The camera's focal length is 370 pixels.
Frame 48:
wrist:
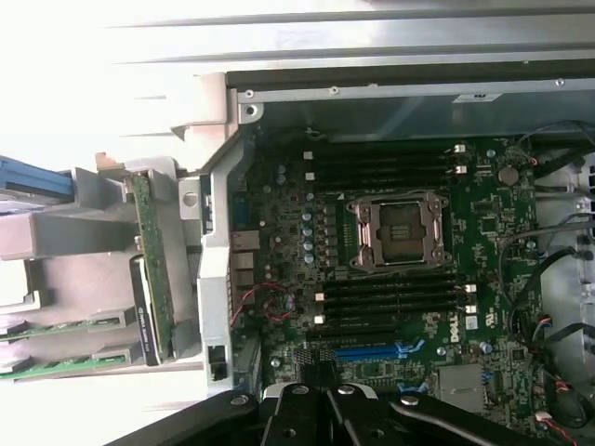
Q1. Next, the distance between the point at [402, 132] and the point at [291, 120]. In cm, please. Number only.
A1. 12.0

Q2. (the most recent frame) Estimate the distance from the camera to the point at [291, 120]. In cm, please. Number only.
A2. 27.4

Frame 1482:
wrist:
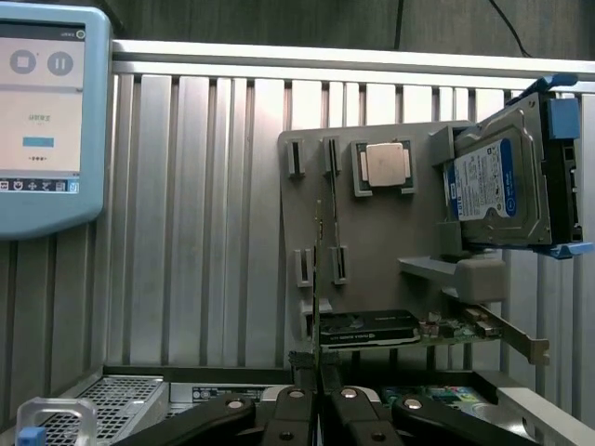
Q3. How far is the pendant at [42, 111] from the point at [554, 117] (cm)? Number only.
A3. 42.9

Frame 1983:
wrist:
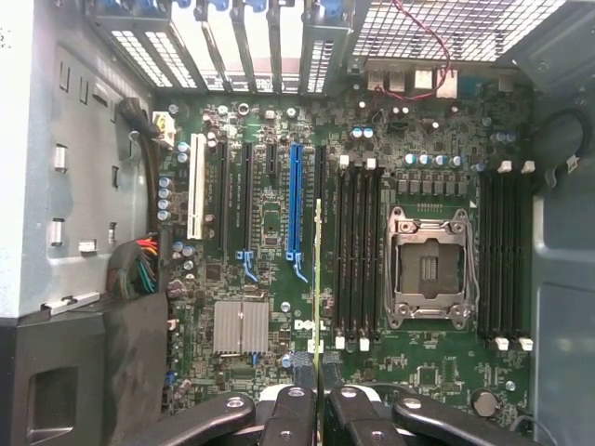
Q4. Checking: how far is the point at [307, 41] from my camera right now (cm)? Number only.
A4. 22.3

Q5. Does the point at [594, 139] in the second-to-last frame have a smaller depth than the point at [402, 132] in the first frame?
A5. no

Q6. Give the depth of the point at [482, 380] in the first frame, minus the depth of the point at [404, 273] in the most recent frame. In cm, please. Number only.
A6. 4.7

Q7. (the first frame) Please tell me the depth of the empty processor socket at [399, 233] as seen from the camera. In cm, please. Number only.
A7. 36.0

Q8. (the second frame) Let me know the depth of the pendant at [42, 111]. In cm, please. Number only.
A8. 34.9

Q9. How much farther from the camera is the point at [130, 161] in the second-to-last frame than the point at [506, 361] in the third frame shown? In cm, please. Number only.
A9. 6.6

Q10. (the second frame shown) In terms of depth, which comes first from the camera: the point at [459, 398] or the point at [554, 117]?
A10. point at [554, 117]

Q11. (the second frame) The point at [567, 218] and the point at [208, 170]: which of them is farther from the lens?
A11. point at [208, 170]

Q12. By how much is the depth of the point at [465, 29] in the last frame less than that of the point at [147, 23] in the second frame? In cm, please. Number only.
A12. 99.5

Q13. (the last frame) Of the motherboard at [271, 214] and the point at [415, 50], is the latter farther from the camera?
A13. no

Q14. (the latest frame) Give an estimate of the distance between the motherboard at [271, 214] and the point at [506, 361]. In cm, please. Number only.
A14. 24.0

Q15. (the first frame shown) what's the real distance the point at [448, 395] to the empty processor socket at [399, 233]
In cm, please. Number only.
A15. 16.7

